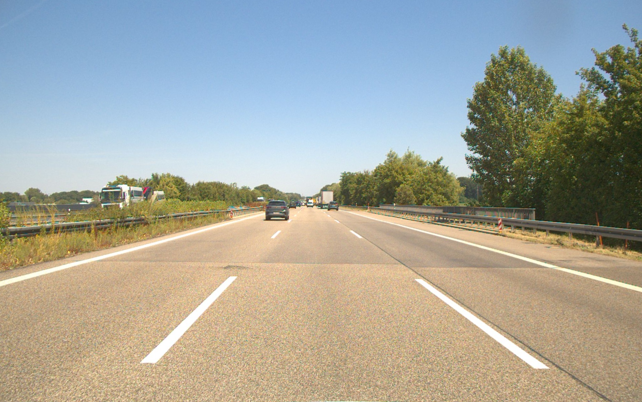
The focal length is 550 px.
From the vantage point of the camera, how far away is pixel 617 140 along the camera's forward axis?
21.2 meters

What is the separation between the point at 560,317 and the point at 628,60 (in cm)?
1883

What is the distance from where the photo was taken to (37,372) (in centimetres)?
496

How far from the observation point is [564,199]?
27132 mm

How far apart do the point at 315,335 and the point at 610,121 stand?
2056 centimetres

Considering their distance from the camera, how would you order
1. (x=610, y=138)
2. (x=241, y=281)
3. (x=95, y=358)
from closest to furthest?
(x=95, y=358) < (x=241, y=281) < (x=610, y=138)

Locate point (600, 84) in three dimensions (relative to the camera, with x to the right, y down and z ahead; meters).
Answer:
(11.76, -4.67, 23.05)

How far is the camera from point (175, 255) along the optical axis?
15635 millimetres

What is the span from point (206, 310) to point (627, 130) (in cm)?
1880

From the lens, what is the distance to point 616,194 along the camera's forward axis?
71.7ft

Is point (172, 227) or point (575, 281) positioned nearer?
point (575, 281)

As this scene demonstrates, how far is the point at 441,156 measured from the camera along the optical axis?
258 feet

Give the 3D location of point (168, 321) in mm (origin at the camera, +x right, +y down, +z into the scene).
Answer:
(-1943, 1459, 7042)

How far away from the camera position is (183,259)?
14460mm

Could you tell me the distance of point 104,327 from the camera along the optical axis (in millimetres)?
6697

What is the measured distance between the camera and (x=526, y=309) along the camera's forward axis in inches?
318

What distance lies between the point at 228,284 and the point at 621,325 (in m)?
6.36

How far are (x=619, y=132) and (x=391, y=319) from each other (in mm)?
18919

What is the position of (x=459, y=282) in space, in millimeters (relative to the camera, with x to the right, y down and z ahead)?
(2684, 1515, 10683)

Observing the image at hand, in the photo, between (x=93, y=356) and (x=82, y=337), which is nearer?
(x=93, y=356)

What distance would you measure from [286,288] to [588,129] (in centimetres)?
1993

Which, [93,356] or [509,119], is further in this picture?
[509,119]

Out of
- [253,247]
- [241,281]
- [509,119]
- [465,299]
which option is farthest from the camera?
[509,119]
